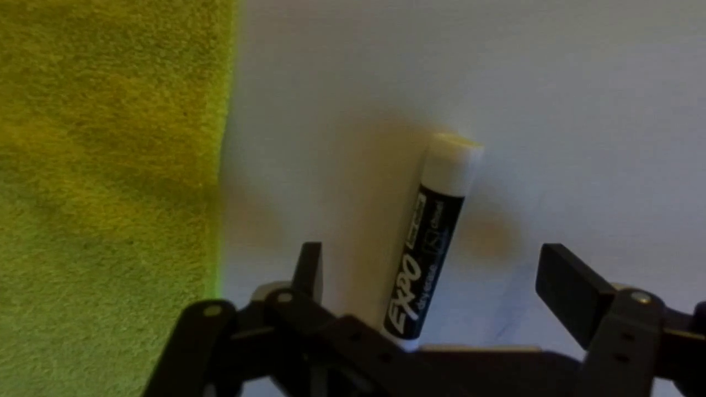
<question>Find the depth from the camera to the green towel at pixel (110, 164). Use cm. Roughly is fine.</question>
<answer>15 centimeters.</answer>
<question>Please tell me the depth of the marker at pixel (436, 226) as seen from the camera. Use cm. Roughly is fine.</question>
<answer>15 centimeters.</answer>
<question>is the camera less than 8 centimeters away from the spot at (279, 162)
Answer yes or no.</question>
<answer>No.</answer>
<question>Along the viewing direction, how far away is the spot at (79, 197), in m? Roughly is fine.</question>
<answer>0.16 meters.</answer>
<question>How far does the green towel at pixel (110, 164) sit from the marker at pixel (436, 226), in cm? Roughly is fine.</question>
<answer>13 centimeters.</answer>
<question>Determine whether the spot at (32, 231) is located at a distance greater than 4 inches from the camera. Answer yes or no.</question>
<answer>Yes.</answer>
